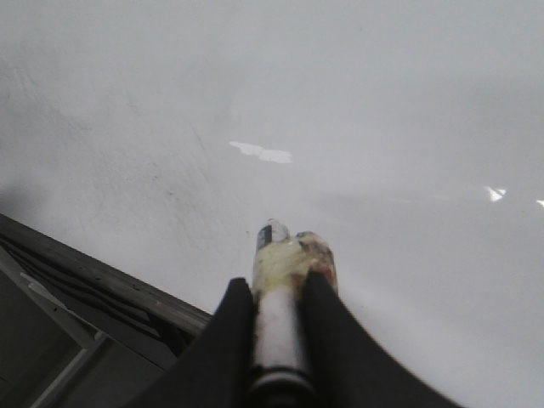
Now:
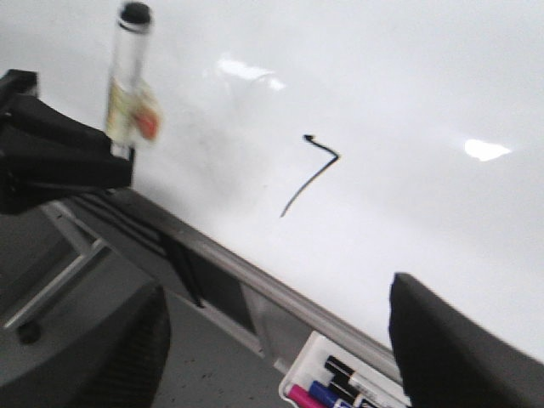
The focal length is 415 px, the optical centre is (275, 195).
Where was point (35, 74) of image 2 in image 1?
moved
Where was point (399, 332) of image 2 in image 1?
on the gripper
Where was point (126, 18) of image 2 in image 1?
moved
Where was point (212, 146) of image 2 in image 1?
[182, 196]
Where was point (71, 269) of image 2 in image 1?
[74, 366]
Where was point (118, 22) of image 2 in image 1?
moved
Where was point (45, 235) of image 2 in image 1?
[44, 331]
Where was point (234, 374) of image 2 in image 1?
out of view
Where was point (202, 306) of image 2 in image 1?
hidden
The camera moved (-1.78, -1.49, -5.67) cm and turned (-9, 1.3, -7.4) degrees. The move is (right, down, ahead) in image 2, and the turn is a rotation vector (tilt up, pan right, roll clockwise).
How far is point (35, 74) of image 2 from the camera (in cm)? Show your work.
In image 1: it moved, so can't triangulate
Depth by eye ≈ 25.2 cm
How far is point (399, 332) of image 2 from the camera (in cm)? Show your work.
In image 1: it moves with the camera, so can't triangulate
Depth by eye ≈ 9.9 cm
